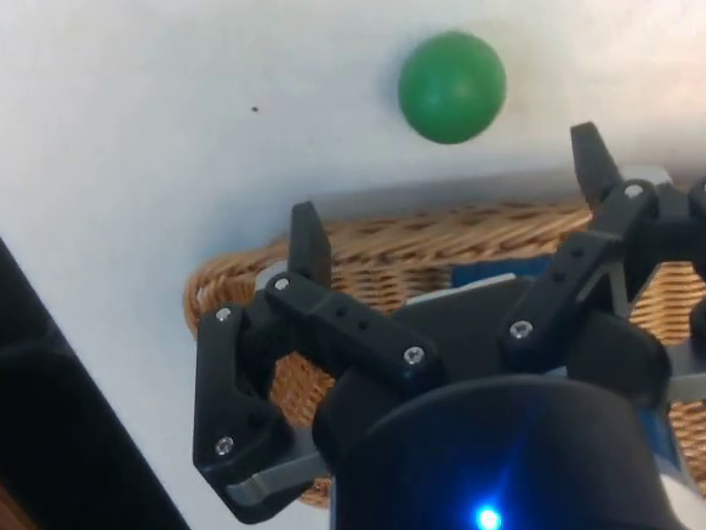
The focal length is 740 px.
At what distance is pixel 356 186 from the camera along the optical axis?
1.202 feet

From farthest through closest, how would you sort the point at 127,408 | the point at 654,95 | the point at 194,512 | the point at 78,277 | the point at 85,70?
1. the point at 194,512
2. the point at 127,408
3. the point at 78,277
4. the point at 85,70
5. the point at 654,95

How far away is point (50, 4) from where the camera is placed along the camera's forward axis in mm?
324

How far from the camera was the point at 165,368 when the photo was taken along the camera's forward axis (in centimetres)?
47.7

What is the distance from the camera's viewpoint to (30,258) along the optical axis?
0.427m

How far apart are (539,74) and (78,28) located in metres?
0.201

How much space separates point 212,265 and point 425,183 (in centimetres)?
11.0

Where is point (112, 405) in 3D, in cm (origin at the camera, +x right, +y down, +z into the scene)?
(-16.6, 9.7, 51.0)

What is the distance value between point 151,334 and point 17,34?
0.628 ft

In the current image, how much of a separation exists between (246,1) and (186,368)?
24.8 centimetres

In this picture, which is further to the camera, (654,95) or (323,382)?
(323,382)

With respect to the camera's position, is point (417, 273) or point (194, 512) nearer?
point (417, 273)

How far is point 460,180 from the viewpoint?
0.356 meters

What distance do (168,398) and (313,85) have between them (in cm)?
26.0

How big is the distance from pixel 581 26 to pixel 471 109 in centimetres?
5.8

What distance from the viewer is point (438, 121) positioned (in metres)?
0.299

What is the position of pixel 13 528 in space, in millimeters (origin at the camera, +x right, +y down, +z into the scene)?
(-330, 257, 720)

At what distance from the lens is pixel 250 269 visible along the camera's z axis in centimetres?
32.8

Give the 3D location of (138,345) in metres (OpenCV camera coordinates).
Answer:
(-0.135, 0.050, 0.465)

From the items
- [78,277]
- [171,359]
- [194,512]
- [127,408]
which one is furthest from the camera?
[194,512]

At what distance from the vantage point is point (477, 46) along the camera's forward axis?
29.2 cm

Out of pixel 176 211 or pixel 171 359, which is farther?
pixel 171 359

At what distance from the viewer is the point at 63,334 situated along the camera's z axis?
0.466 metres
